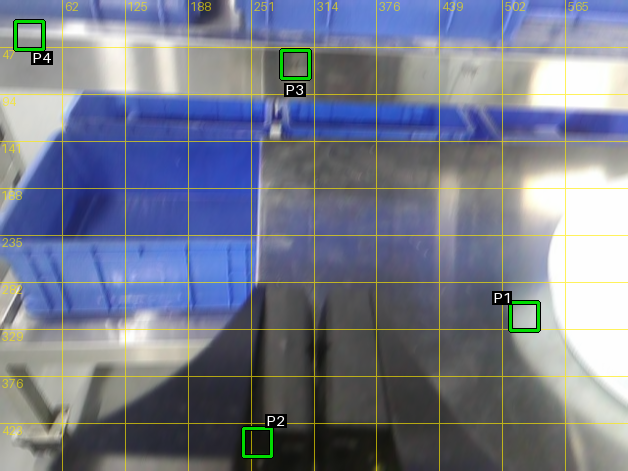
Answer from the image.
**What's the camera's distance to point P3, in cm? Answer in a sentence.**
Point P3 sits about 47.9 cm away.

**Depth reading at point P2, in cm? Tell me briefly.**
Approximately 7.6 cm.

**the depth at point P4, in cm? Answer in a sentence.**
The depth is 45.1 cm.

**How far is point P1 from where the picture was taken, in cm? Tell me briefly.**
Roughly 36.1 cm from the viewpoint.

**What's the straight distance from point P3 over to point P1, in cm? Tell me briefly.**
~30.5 cm

